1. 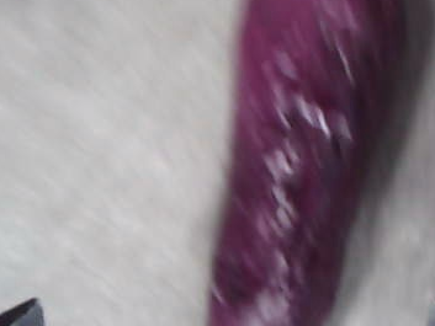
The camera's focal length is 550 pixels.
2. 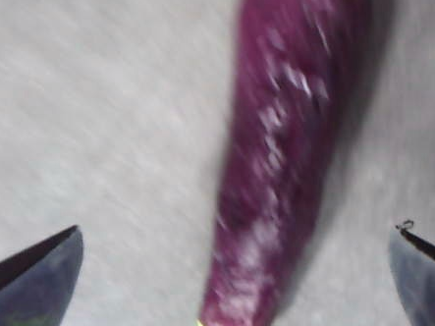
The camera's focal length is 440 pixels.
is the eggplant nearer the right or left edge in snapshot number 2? right
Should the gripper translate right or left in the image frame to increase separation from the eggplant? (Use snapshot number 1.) left
